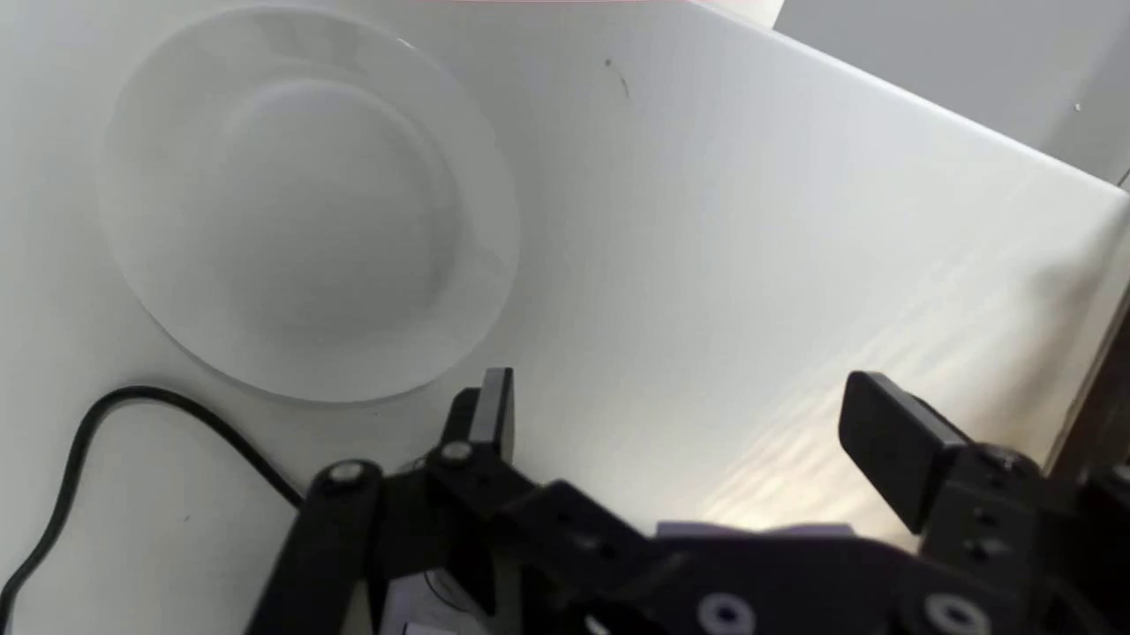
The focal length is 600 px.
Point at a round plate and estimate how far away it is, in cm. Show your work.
Pixel: (307, 208)
Opposite edges: (106, 138), (513, 274)
Apparent size = sqrt((513 - 106)^2 + (274 - 138)^2) = 429 px
Real size: about 19.2 cm
Depth = focal length * real size / apparent size = 600 * 19.2 / 429 = 26.9 cm
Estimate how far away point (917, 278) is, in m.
0.33
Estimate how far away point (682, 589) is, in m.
0.07
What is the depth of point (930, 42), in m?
0.46
